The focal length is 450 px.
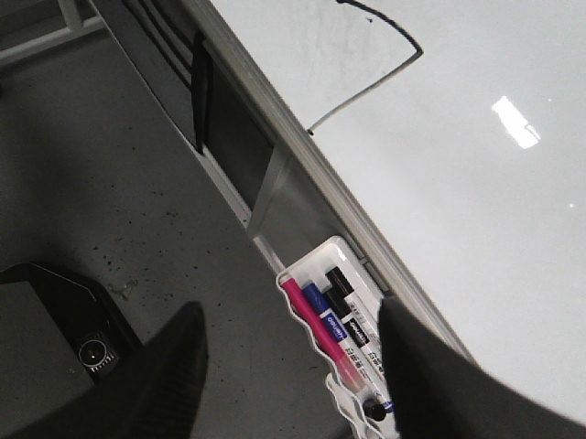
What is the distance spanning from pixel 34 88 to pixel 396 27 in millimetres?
1184

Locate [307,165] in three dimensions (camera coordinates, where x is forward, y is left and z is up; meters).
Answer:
(0.336, -0.008, 0.033)

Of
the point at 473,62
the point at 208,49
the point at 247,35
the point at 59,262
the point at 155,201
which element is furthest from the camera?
the point at 155,201

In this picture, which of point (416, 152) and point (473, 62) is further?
point (416, 152)

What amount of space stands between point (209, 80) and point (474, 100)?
0.37m

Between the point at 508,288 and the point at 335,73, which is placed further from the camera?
the point at 335,73

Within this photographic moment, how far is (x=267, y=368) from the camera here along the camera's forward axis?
1.07 m

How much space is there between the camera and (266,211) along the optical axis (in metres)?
0.61

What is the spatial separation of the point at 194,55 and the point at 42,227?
0.77m

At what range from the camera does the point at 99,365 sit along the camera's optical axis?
0.84m

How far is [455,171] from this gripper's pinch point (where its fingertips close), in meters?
0.20

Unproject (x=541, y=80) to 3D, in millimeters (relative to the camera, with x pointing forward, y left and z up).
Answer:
(252, -136, 73)

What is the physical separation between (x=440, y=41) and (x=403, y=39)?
0.078ft

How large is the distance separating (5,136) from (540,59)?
1.23 meters

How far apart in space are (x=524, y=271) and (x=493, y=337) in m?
0.05

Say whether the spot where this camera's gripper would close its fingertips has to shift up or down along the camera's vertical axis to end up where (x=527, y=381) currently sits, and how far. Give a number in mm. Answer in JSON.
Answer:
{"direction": "down", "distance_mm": 77}

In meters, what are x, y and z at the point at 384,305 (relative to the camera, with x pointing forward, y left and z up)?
(0.113, -0.022, -0.024)

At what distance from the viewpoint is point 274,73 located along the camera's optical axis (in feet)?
1.11

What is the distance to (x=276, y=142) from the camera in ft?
1.48

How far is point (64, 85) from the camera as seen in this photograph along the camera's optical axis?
119.9cm

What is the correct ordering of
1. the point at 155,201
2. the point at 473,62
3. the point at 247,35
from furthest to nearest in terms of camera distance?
1. the point at 155,201
2. the point at 247,35
3. the point at 473,62

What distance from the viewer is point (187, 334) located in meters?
0.09

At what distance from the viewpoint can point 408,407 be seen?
3.76 inches

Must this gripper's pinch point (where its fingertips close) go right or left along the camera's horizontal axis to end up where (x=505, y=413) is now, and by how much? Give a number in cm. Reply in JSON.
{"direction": "right", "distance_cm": 2.9}

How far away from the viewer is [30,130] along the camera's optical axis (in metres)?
1.14

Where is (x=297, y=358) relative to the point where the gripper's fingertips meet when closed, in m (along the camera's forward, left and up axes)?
(0.971, 0.000, -0.329)

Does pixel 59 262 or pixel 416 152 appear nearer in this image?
pixel 416 152
